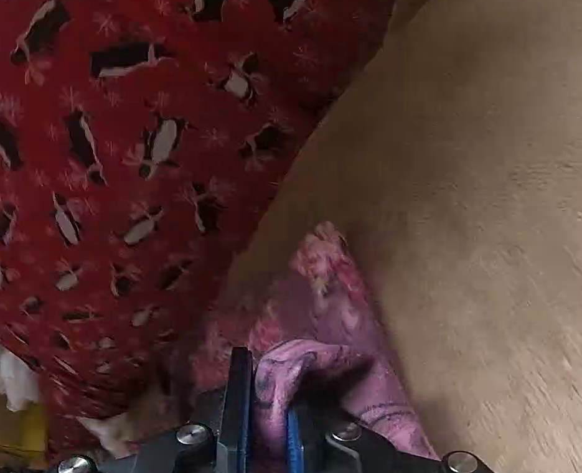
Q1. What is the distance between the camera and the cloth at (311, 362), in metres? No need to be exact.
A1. around 0.11 m

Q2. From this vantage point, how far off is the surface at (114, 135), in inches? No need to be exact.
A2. around 9 in

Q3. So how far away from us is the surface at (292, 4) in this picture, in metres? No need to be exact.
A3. around 0.19 m

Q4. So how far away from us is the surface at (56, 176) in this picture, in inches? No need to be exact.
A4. around 9 in

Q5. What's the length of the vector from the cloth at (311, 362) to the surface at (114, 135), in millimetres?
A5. around 202 mm

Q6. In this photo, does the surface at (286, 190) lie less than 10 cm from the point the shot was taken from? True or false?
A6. false

